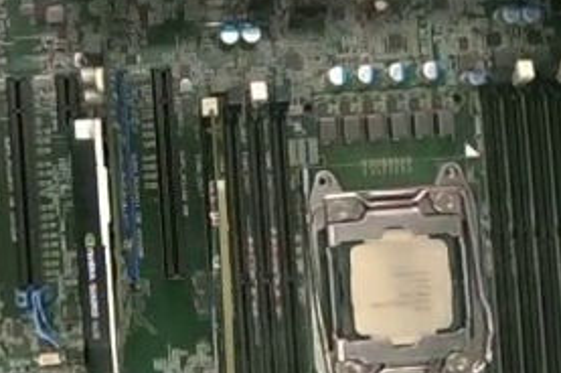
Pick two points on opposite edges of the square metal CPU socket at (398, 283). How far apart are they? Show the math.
True span ≈ 7.4 cm
Edges: (313, 291), (480, 277)
Span in pixels = √((480 - 313)² + (291 - 277)²) = 168 px
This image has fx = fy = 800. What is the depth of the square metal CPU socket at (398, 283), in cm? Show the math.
Distance from the camera = focal length × true span / span in pixels = 800 × 7.4 / 168 = 35.2 cm
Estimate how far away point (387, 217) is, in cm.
34.5
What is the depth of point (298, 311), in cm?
34.5
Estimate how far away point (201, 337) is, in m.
0.346
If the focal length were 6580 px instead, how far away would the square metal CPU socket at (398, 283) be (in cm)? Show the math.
Distance from the camera = focal length × true span / span in pixels = 6580 × 7.4 / 168 = 289.8 cm
